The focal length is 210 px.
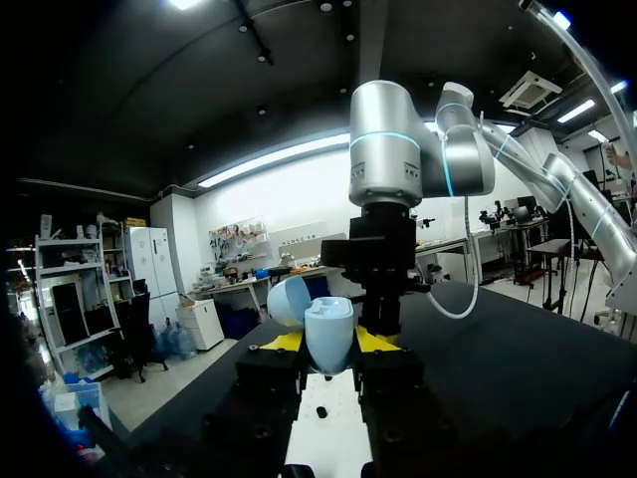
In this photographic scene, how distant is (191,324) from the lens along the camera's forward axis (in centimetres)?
208.1

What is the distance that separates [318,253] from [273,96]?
2497 mm

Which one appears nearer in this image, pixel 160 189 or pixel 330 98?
pixel 330 98

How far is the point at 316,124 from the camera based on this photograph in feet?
9.05

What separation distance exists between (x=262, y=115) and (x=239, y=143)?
1.965 ft

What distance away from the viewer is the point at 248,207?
331.5 cm

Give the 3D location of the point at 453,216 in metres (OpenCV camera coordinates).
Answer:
(1.790, -0.509, 2.745)

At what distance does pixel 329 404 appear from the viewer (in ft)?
0.69

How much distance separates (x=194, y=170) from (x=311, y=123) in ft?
7.17

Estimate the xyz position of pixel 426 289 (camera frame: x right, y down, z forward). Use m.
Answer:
(0.100, 0.041, 0.208)

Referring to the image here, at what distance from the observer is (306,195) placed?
3.22 metres

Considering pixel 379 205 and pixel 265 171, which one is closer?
pixel 379 205

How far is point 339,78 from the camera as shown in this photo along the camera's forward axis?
88.85 inches

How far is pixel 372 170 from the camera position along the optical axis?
225 mm

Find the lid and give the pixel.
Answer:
(287, 302)

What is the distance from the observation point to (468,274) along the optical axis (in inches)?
84.65

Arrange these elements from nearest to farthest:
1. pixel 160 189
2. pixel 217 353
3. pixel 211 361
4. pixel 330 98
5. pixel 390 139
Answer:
pixel 390 139 → pixel 211 361 → pixel 217 353 → pixel 330 98 → pixel 160 189

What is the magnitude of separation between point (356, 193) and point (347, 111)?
3223mm
